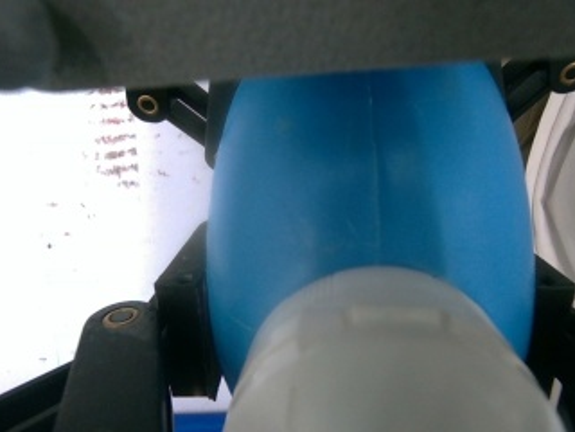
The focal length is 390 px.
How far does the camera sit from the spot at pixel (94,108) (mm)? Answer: Around 281 millimeters
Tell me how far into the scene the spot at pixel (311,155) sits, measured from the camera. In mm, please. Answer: Around 68 millimeters
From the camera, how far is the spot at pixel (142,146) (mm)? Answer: Around 285 millimeters
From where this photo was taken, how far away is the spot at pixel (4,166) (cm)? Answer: Around 29.1 centimeters
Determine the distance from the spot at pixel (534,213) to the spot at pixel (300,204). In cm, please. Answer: Around 36.8 centimeters
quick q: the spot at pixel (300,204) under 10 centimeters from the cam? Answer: Yes
